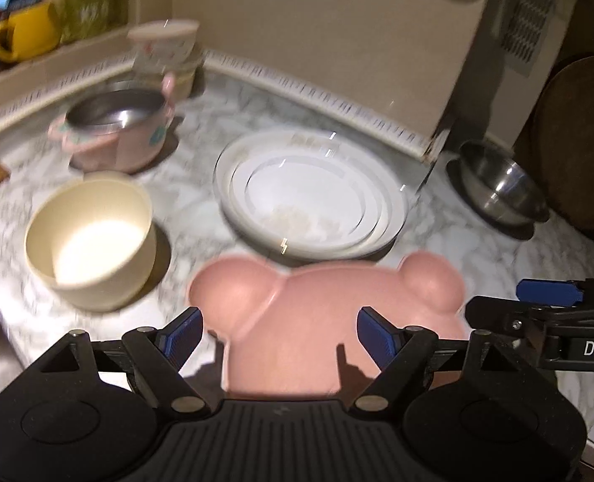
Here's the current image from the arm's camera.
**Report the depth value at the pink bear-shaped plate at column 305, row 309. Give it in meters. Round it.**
0.25 meters

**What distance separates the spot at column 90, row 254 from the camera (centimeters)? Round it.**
25 centimeters

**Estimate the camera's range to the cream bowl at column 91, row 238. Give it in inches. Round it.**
10 inches

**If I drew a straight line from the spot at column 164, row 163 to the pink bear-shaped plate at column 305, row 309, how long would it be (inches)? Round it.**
10 inches

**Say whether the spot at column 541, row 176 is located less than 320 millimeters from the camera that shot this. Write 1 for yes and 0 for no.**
0

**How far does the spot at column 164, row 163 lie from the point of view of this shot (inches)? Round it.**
14 inches

